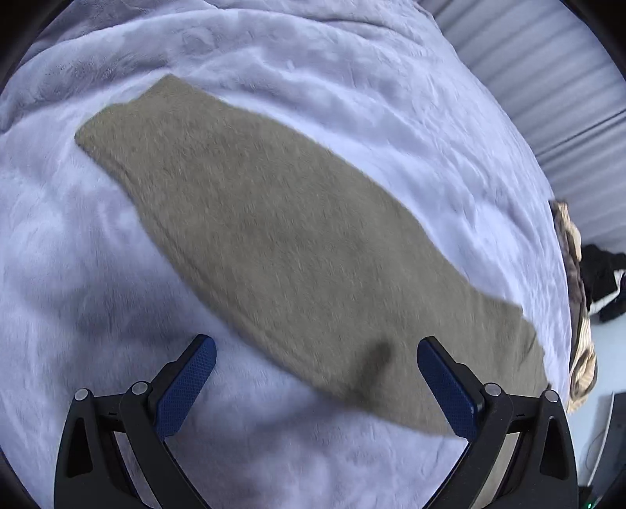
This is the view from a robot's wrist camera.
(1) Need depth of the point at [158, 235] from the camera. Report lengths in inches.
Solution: Roughly 4.1 inches
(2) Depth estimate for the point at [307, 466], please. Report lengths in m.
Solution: Roughly 0.102 meters
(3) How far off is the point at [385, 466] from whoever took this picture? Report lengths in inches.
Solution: Roughly 4.7 inches
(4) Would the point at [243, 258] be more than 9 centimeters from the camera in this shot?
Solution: Yes
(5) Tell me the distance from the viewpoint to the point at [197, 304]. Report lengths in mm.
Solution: Roughly 106 millimeters
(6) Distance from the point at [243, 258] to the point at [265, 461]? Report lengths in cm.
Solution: Roughly 10.8 centimeters
